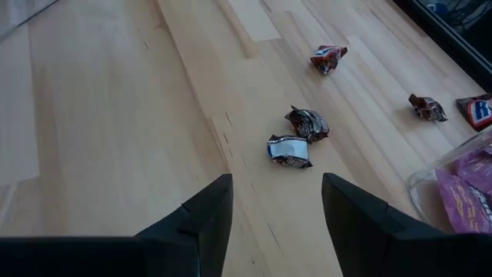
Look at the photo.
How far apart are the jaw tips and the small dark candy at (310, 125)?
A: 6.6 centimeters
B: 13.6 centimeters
B
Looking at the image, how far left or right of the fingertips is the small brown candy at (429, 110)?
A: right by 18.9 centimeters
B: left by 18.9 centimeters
A
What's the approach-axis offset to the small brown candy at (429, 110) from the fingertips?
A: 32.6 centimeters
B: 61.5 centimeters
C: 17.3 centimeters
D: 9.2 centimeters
C
